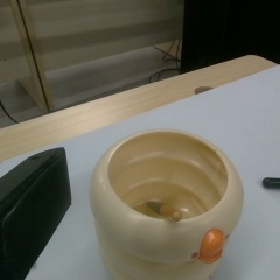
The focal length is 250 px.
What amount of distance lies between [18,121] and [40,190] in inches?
58.56

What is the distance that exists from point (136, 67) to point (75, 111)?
147.7cm

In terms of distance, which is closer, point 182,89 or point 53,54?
point 182,89

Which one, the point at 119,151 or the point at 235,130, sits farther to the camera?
the point at 235,130

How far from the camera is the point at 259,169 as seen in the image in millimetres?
297

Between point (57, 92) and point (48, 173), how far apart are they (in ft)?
5.18

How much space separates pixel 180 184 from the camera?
223 millimetres

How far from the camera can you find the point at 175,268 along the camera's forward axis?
0.504ft

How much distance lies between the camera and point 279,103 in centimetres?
41.0

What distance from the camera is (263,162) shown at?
0.31 metres

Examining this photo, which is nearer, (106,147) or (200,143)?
(200,143)

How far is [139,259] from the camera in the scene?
6.00 inches

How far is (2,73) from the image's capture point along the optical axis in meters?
1.26

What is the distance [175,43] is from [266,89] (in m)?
1.57

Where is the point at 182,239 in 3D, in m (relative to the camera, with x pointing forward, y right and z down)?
(0.134, 0.023, 0.054)

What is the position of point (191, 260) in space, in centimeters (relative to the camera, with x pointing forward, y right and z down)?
(14.0, 2.9, 6.8)

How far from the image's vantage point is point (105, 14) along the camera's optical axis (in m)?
1.40
